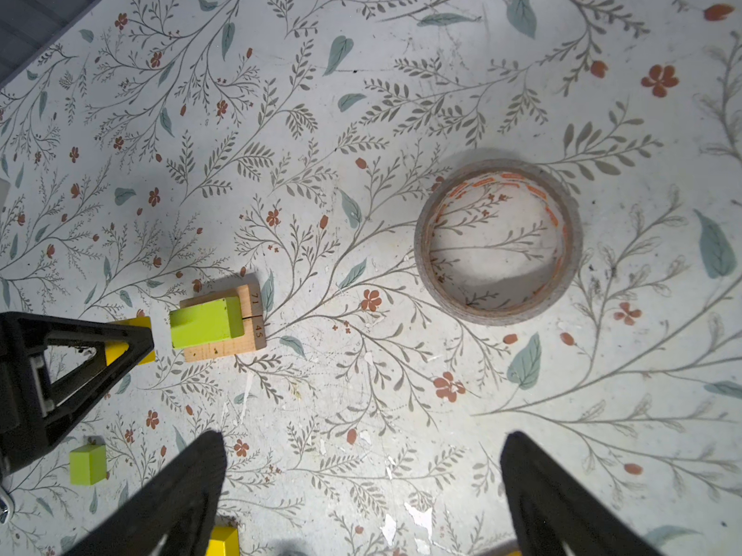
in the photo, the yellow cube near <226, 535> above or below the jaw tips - Below
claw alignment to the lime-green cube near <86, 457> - Left: 268mm, down: 204mm
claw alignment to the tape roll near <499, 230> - Right: 90mm, up: 18mm
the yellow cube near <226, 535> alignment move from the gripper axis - Left: 109mm, down: 206mm
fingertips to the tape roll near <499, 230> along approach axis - 129mm
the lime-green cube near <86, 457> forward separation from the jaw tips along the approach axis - 137mm
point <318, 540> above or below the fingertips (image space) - Below
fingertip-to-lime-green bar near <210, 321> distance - 189mm
